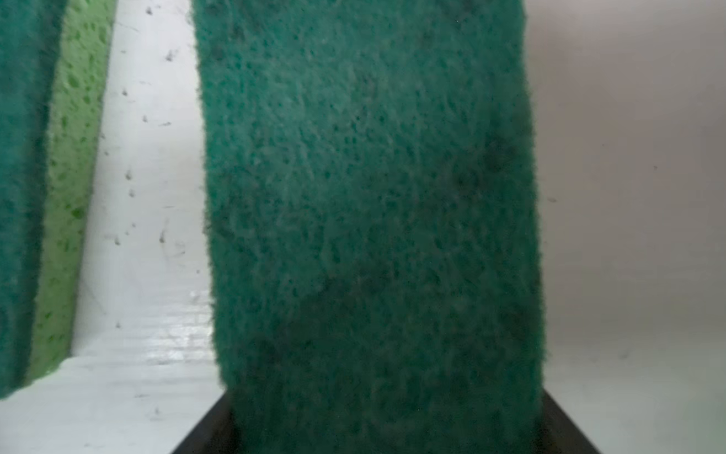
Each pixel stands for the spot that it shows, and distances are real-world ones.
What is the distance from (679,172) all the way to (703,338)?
47mm

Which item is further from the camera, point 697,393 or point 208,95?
point 697,393

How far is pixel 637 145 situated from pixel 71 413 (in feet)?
0.62

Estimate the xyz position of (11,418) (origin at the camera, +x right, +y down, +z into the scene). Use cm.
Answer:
(-10.9, 5.5, 13.1)

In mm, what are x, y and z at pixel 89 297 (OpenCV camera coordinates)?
(-84, 19, 124)

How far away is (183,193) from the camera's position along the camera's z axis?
116 mm

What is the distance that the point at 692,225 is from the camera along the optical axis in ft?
0.34

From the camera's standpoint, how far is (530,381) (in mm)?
74

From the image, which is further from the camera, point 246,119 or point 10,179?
point 10,179

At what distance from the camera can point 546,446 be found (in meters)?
0.08

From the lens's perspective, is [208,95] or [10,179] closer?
[208,95]

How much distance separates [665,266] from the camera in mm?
107

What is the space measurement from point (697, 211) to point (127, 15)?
0.18m

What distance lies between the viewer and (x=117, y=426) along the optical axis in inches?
5.05

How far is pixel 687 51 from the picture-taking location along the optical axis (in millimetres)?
97

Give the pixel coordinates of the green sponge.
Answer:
[375,198]

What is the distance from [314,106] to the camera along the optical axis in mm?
71

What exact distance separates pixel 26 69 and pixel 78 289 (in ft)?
0.20
